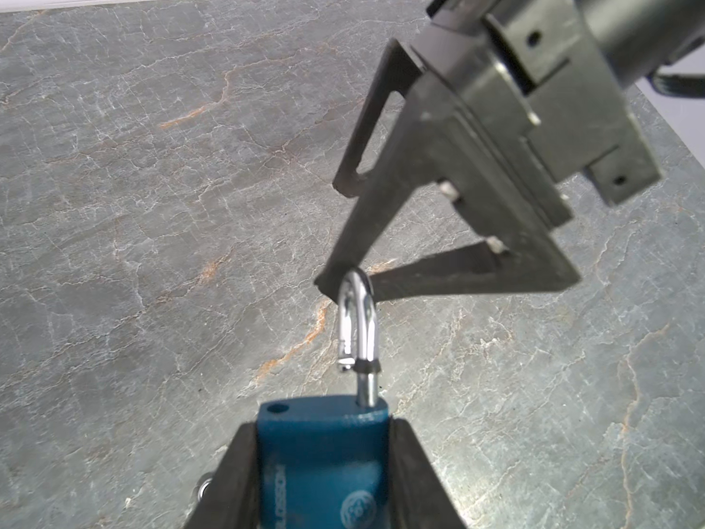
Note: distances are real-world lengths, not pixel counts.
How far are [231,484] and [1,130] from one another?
0.427m

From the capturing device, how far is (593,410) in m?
0.342

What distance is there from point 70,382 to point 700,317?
25.31 inches

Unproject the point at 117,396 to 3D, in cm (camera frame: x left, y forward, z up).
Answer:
(18.9, 24.2, -9.9)

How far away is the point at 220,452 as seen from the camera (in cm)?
24.8

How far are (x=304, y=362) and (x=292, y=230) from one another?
123mm

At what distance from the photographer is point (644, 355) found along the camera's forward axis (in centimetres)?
37.9

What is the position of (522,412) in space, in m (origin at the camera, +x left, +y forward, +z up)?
(-0.155, 0.323, -0.128)

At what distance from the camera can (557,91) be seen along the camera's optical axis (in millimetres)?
84

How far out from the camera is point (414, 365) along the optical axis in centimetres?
31.2

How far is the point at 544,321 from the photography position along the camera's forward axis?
36.3 centimetres

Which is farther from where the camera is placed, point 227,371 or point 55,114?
point 55,114

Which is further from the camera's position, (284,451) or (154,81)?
(154,81)

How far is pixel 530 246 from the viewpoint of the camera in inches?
3.67

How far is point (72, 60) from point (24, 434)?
1.183 ft

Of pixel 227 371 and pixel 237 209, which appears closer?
pixel 227 371

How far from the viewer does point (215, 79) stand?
14.53 inches
